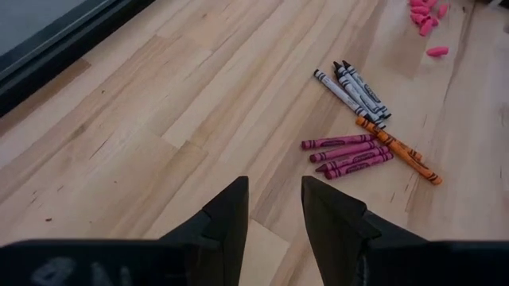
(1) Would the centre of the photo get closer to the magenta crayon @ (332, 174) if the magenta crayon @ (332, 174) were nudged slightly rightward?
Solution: no
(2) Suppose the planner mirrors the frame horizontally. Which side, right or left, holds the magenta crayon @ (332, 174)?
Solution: left
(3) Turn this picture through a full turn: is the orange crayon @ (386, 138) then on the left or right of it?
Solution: right
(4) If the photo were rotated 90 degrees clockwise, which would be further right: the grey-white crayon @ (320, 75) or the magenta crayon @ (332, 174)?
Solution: the grey-white crayon
